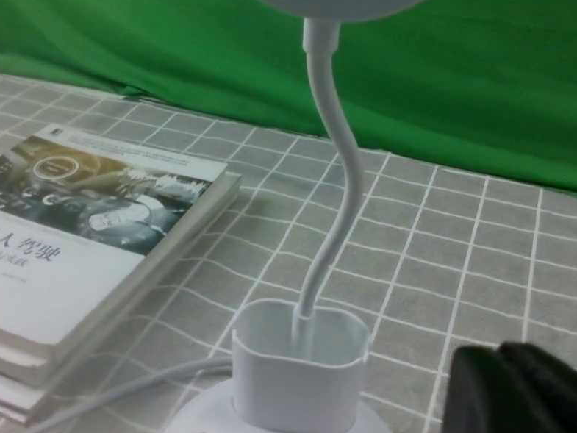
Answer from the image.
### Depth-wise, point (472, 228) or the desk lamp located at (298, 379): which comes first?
the desk lamp located at (298, 379)

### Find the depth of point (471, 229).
57.1cm

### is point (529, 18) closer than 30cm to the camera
no

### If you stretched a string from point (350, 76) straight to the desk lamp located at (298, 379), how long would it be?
40.5cm

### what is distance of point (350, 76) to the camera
66.9cm

